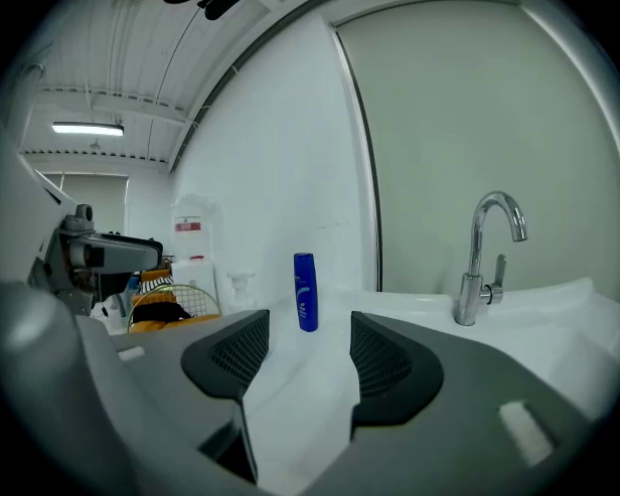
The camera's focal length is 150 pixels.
camera depth of the blue bottle at (306,293)	31.6 cm
the spot at pixel (238,243) distance to camera	76.7 cm
viewer distance to the spot at pixel (227,328)	6.5 cm
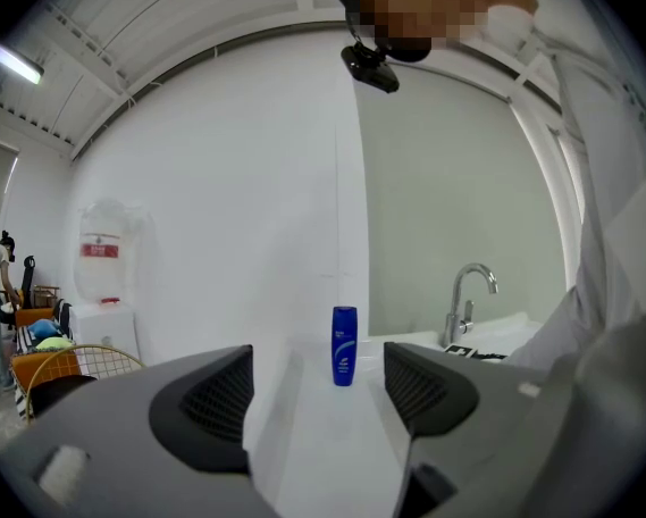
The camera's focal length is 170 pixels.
camera depth of the spot at pixel (371,417)	22.9 cm
the spot at pixel (333,354) distance to camera	33.6 cm
viewer distance to the spot at pixel (166,208)	56.6 cm
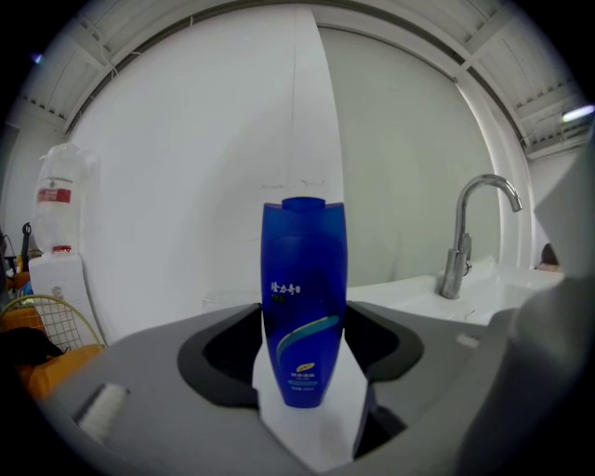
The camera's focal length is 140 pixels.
camera depth of the spot at pixel (275,189)	23.5 cm
the tall blue plastic bottle at (302,298) distance to camera	7.2 cm
viewer distance to the spot at pixel (308,264)	7.2 cm
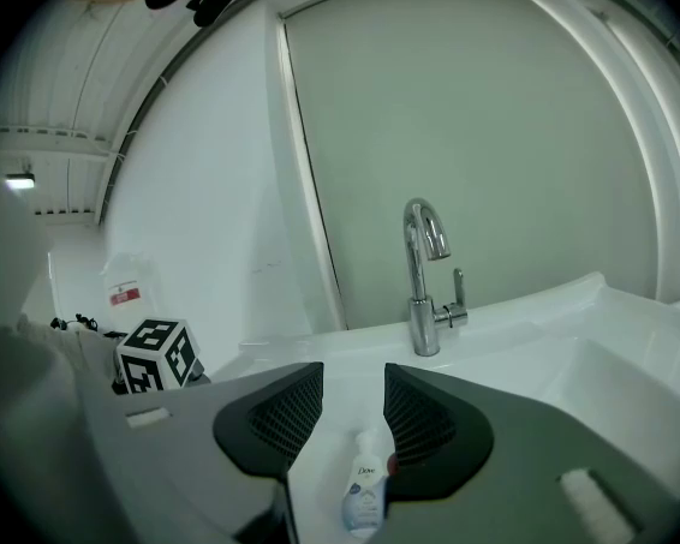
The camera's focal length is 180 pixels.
camera depth of the chrome faucet at (423,327)	28.8 cm
the spot at pixel (367,264) distance to camera	51.9 cm
viewer distance to the spot at pixel (353,407)	24.1 cm
